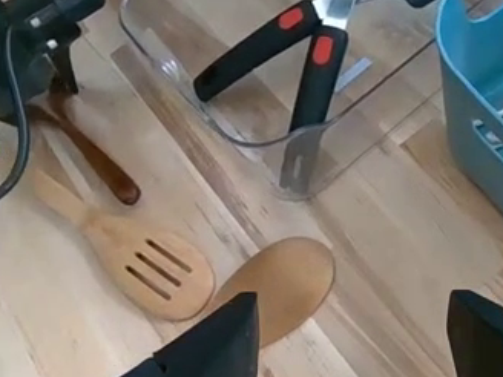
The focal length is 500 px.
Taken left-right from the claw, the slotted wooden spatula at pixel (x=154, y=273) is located 129 millimeters left.
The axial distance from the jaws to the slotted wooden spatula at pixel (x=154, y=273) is 233 millimeters.
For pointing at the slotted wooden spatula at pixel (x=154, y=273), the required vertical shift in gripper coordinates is down.
